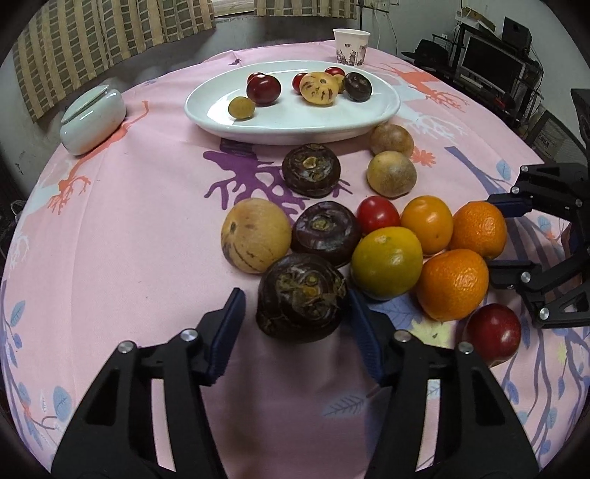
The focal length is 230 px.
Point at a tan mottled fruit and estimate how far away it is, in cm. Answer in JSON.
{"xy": [257, 228], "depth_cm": 11.1}
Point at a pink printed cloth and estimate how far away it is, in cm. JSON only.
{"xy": [115, 250], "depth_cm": 13.7}
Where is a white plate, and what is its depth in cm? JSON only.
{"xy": [291, 120], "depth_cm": 22.0}
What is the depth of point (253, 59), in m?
0.37
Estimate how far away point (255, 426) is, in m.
0.08
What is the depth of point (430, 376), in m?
0.06
